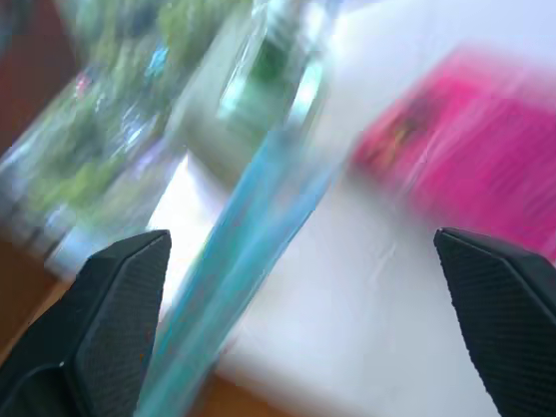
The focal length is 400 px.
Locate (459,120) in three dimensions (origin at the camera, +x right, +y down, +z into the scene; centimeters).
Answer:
(16.6, -8.1, 36.1)

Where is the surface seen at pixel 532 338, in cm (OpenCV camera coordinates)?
(4.4, 2.3, 6.8)

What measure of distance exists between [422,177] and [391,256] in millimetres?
81

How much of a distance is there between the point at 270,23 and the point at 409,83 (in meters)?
0.166

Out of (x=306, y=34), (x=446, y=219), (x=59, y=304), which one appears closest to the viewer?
(x=59, y=304)

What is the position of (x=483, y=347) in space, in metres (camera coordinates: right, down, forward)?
(0.044, 0.030, 0.084)

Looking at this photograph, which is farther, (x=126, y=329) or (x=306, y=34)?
(x=306, y=34)

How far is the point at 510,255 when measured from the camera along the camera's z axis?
0.077 m

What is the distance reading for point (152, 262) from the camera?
88 millimetres

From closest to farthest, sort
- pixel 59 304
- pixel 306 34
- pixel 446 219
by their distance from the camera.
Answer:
1. pixel 59 304
2. pixel 446 219
3. pixel 306 34

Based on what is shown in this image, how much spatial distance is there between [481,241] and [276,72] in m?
0.398

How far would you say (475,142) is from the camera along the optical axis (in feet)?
1.121

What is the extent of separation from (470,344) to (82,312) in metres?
0.081

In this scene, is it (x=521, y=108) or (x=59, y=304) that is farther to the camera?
(x=521, y=108)

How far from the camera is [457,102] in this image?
14.75 inches

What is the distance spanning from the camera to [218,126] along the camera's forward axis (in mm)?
405

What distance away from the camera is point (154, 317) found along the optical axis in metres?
0.089

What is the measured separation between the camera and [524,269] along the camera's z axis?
7.3 cm

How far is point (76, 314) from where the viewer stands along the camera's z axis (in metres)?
0.062

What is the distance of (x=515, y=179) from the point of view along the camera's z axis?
305mm

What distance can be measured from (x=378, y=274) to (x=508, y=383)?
0.250m

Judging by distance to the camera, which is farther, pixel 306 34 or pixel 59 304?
pixel 306 34
